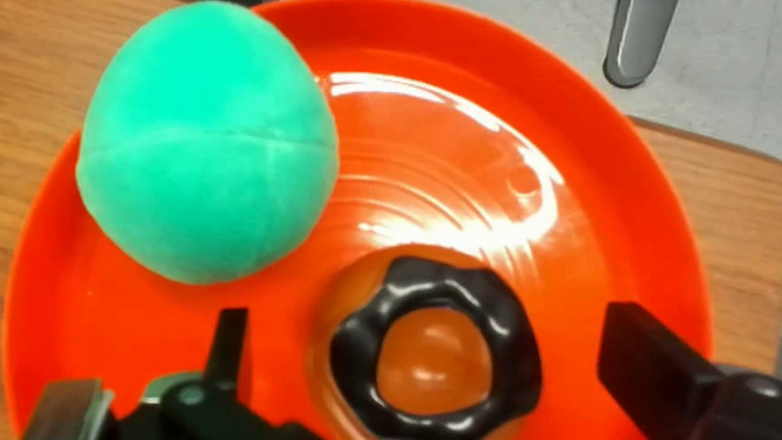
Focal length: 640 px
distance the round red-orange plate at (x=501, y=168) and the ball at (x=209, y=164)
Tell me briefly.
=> Somewhere around 9.9 cm.
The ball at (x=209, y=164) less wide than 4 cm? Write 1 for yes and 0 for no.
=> 0
